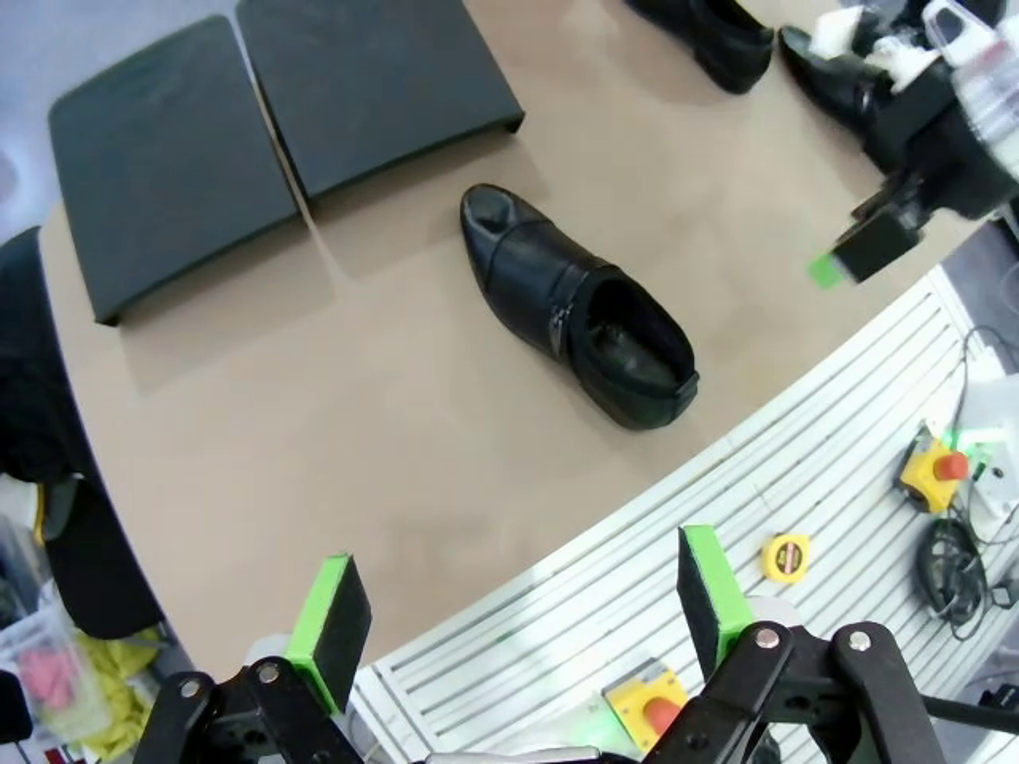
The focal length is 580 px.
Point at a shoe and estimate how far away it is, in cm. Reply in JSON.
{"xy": [581, 311], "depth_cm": 44.4}
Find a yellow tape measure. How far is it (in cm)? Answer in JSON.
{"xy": [785, 559], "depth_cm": 62.5}
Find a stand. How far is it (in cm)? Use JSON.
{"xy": [366, 93], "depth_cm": 46.7}
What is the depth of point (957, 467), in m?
0.582
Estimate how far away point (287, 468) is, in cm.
47.2
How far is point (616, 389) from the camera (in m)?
0.452
